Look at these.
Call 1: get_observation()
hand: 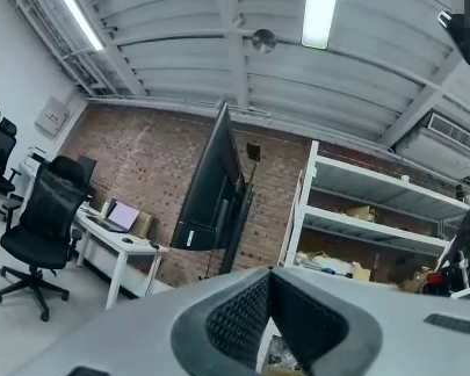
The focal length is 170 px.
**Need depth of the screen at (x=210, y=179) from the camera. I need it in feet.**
about 2.7 ft

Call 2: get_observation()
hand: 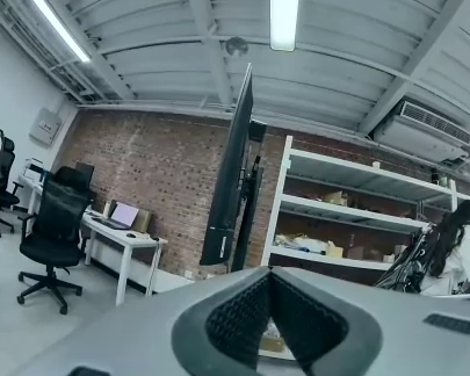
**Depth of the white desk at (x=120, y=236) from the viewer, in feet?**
about 5.0 ft

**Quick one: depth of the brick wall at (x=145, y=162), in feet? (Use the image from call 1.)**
about 7.7 ft

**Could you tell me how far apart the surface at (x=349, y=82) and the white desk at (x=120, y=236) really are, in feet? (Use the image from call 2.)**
about 9.4 ft

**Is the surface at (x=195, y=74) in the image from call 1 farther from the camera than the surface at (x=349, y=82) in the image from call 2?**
yes

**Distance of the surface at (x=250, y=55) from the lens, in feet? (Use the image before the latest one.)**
about 5.4 ft

